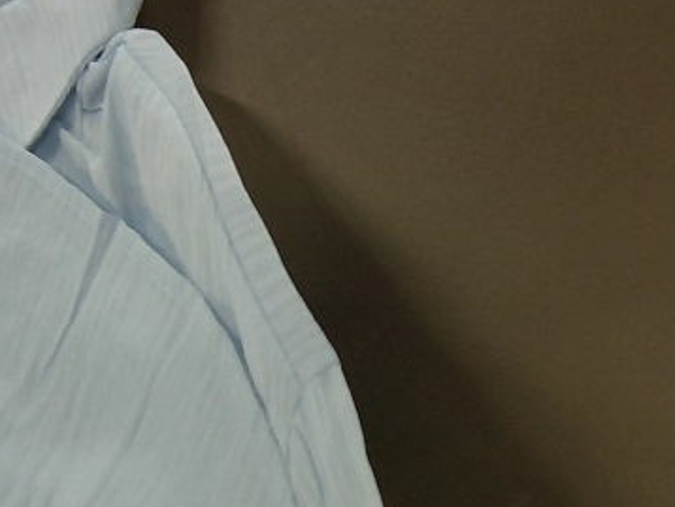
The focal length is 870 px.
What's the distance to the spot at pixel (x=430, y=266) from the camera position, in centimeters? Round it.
about 29 centimeters
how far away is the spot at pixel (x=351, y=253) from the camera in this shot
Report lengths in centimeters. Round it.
about 29 centimeters
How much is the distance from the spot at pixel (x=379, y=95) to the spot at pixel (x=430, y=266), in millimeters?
about 59 millimeters
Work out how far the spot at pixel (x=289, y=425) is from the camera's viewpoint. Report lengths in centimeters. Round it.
about 21 centimeters
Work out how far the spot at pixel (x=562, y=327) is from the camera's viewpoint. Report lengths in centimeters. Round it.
about 28 centimeters
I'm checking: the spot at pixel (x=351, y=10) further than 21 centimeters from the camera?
yes
